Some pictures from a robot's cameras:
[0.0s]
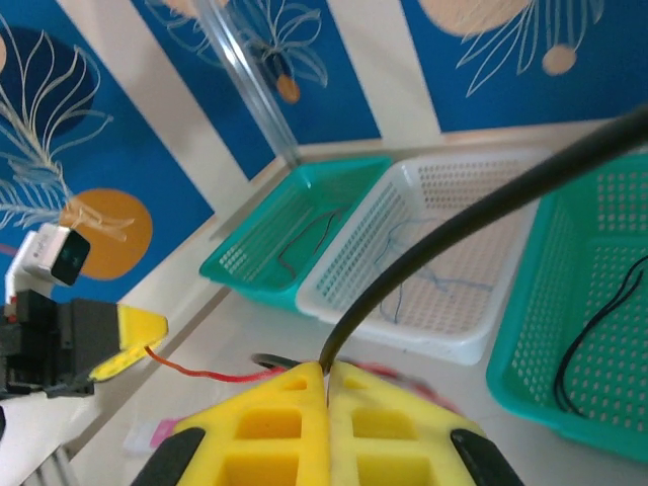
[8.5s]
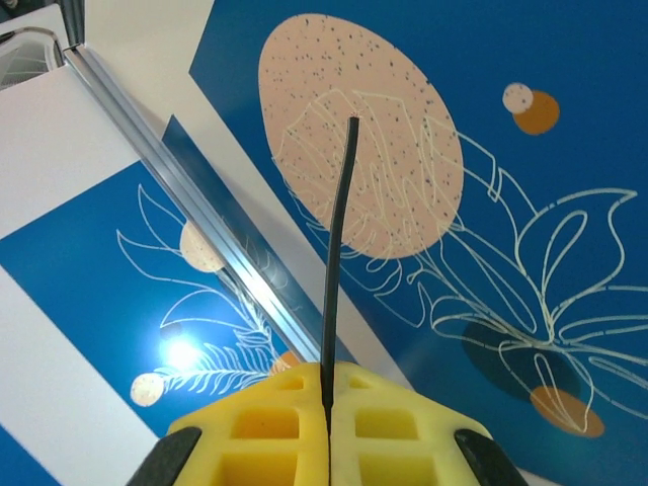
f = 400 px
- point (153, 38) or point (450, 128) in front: point (450, 128)
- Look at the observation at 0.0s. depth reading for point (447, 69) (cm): 58.7
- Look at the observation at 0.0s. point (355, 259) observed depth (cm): 62.1
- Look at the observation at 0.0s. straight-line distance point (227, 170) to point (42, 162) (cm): 33.6
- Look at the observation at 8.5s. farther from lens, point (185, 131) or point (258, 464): point (185, 131)
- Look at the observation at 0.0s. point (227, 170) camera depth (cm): 86.2
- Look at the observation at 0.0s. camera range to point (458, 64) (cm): 57.0
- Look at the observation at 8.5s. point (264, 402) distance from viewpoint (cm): 7.3
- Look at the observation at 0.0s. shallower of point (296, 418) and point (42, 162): point (296, 418)
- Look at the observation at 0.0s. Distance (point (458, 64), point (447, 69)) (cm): 2.0
